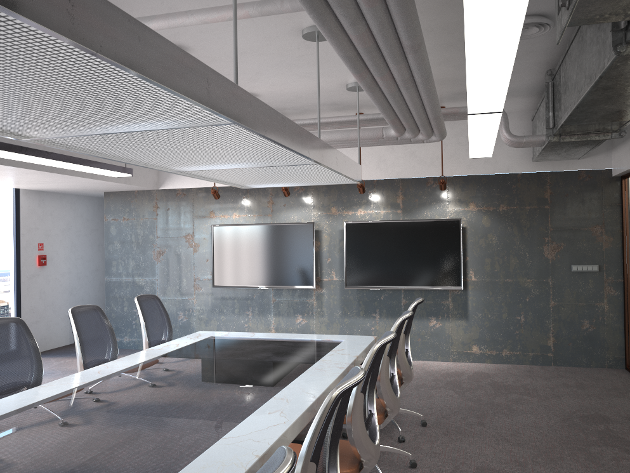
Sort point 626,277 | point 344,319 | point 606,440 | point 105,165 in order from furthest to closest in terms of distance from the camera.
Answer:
1. point 344,319
2. point 626,277
3. point 105,165
4. point 606,440

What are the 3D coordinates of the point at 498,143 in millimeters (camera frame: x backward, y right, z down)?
(-7517, 2462, -1248)

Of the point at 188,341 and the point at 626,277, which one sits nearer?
the point at 188,341

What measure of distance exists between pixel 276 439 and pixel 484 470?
214 cm

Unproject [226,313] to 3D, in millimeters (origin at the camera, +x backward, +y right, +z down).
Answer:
(-8580, -1353, 1179)

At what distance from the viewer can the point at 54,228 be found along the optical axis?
9.27m

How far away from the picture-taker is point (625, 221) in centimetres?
704

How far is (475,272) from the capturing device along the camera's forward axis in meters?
7.60

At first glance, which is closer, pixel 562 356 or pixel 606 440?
pixel 606 440

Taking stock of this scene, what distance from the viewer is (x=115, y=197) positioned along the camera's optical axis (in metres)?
9.11

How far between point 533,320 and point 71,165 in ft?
19.2

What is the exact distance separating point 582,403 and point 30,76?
5670 mm

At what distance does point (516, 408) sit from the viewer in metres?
5.55

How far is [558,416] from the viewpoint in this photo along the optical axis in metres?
5.29

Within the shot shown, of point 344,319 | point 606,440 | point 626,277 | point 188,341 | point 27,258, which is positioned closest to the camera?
point 606,440

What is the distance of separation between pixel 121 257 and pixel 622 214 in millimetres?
7298

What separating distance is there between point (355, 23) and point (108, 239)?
286 inches

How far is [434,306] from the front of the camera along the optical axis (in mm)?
7741

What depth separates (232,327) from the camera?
8548 millimetres

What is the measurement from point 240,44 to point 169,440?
329 centimetres

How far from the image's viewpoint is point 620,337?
7118mm

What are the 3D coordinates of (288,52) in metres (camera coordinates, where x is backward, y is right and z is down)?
(-4.96, -0.23, -1.62)

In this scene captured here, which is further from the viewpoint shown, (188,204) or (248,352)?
(188,204)
